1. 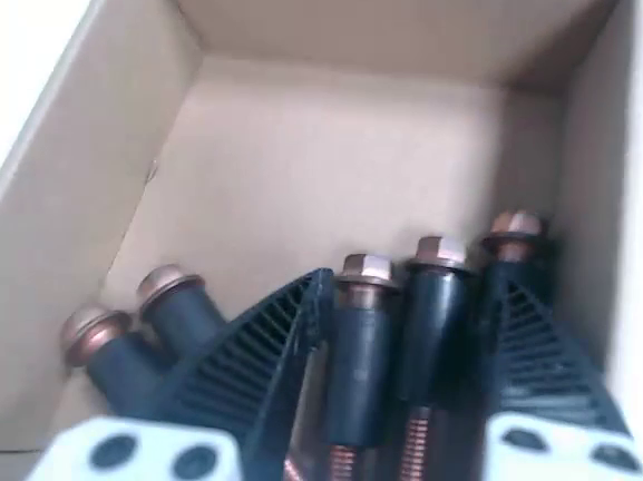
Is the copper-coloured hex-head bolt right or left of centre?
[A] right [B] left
B
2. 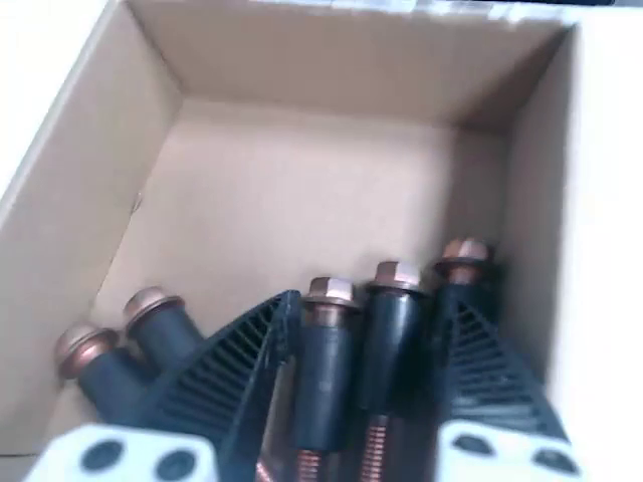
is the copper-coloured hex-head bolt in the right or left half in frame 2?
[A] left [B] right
A
